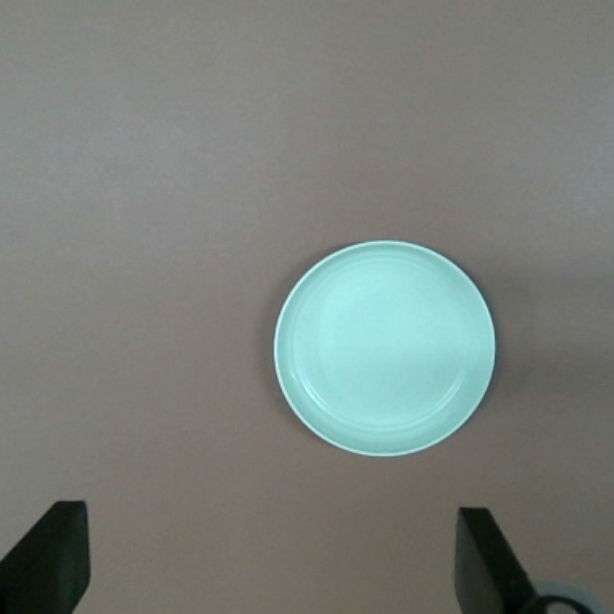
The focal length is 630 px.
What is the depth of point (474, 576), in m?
0.132
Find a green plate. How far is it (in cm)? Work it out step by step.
Position in the image: (384, 331)
Opposite edges: (274, 348), (493, 348)
Size in the image = 493 - 274 = 219 px
Actual size ≈ 19.9 cm
Distance from the camera = focal length × actual size / size in the image = 630 × 19.9 / 219 = 57.2 cm
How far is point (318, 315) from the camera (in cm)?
58.4
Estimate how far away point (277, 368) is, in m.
0.568
